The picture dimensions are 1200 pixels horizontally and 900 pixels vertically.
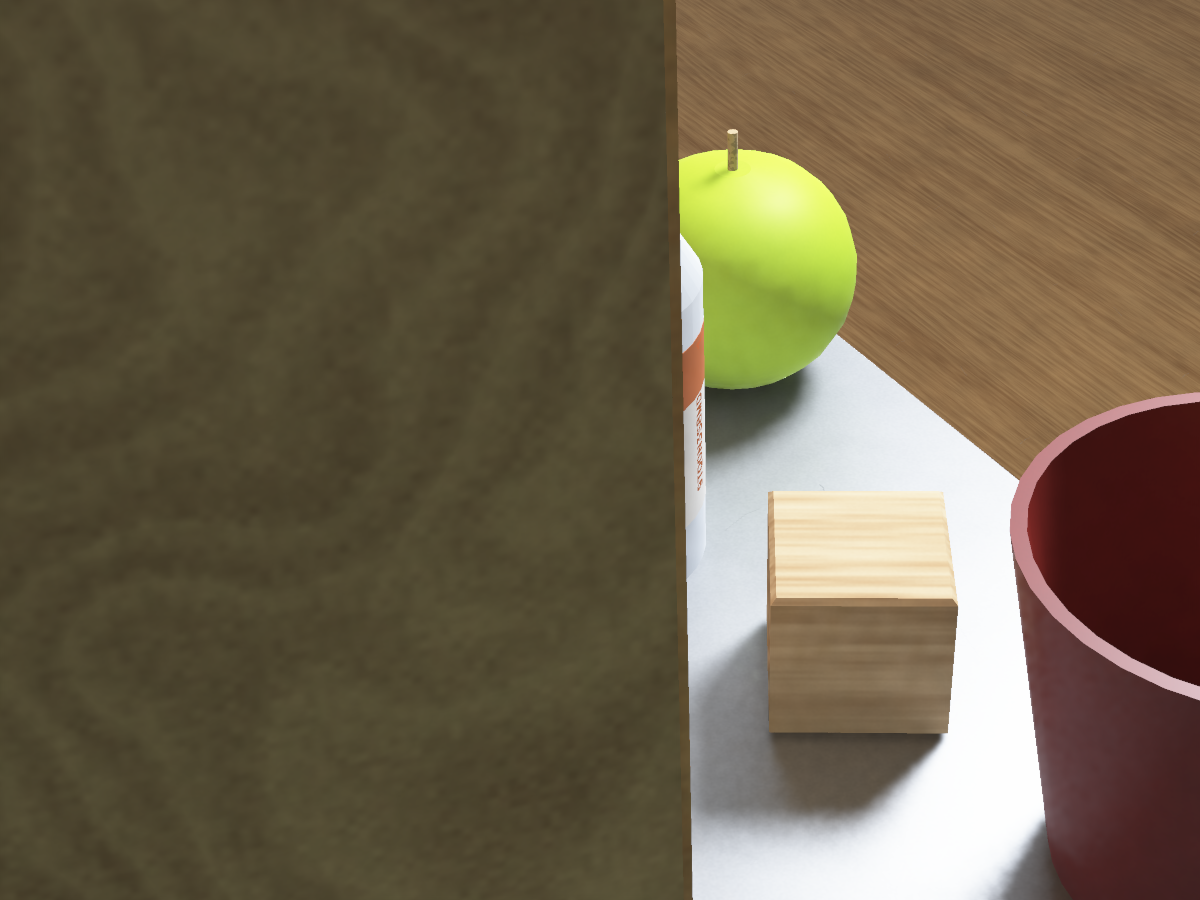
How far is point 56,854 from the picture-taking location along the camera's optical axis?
269mm

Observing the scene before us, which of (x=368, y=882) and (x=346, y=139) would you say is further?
(x=368, y=882)

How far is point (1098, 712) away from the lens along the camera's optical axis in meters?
0.345

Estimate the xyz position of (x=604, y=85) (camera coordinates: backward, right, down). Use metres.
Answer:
(-0.228, 0.000, -0.040)

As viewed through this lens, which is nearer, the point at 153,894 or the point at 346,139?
the point at 346,139

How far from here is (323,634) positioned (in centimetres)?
26.1

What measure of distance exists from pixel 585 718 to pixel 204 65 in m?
0.110

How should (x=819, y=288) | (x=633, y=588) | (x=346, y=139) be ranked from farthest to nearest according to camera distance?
(x=819, y=288) > (x=633, y=588) > (x=346, y=139)

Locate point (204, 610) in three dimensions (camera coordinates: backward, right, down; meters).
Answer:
(-0.253, -0.048, 0.020)

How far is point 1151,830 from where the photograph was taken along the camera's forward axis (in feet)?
1.165

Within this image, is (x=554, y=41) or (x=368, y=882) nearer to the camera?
(x=554, y=41)

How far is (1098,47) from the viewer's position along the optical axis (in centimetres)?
219.6

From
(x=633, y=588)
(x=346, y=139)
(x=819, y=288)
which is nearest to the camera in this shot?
(x=346, y=139)

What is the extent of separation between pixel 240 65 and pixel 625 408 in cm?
6.6

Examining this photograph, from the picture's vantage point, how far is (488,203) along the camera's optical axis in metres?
0.233

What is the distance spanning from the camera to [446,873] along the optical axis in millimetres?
292

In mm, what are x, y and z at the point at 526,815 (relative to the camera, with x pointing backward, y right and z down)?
(-290, -10, 51)

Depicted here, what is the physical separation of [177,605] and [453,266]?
55 millimetres

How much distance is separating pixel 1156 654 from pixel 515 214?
226mm

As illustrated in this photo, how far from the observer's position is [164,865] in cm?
27.5

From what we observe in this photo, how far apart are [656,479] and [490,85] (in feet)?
0.199

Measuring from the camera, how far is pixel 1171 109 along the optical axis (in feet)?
6.820

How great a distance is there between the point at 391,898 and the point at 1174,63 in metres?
2.024
